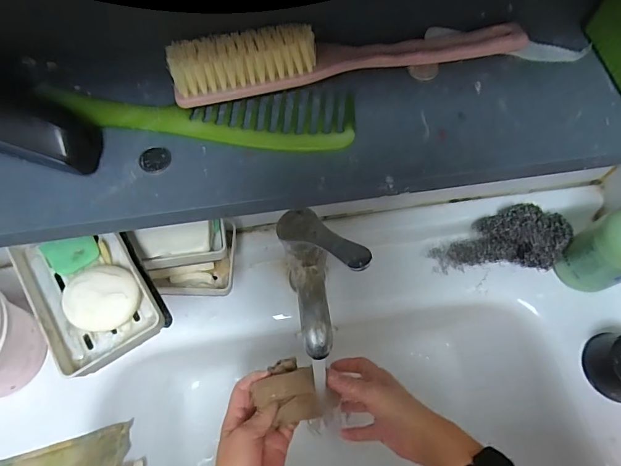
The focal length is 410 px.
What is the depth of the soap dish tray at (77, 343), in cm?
33.0
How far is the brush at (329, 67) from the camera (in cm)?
25.7
